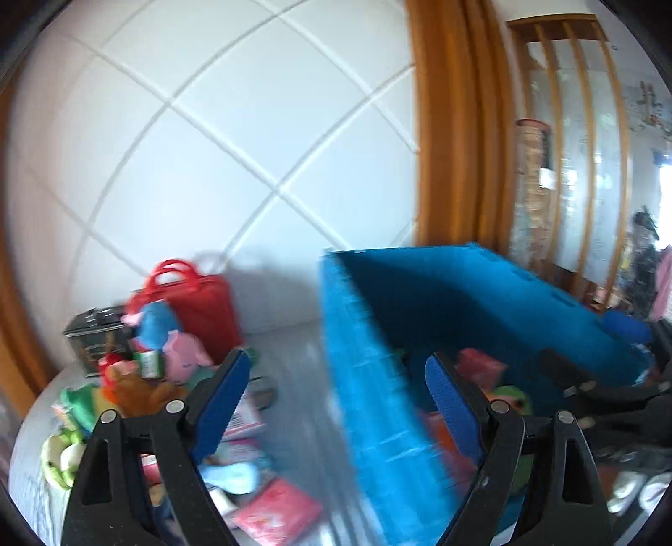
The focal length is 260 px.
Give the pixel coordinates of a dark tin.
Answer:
[99, 340]

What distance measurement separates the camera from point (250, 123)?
1.850 feet

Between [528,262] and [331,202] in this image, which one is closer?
[331,202]

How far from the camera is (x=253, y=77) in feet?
1.67

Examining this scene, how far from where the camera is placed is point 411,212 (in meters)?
0.84

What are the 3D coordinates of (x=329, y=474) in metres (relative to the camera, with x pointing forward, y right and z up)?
(0.363, -0.009, -0.334)

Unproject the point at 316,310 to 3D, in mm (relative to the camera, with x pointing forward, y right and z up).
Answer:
(840, -61, -87)

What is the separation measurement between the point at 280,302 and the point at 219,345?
0.829ft

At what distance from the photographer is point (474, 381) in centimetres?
49.2

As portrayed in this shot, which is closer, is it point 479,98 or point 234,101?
point 234,101

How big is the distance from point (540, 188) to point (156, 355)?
4.871ft

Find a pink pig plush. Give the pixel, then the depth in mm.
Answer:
(185,349), 463 mm

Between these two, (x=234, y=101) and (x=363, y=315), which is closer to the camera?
(x=363, y=315)

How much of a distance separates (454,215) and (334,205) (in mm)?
398

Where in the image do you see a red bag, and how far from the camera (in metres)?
(198, 303), 0.536 metres

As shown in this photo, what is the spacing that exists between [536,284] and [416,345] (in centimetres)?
38.1

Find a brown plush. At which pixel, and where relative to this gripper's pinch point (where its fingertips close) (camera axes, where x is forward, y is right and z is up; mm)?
(139,389), offset (234, -382, -171)

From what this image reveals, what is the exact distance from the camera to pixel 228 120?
53.9cm

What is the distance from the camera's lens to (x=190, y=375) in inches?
18.42

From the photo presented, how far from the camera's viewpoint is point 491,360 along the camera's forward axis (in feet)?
1.59

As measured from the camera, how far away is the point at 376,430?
0.20 metres
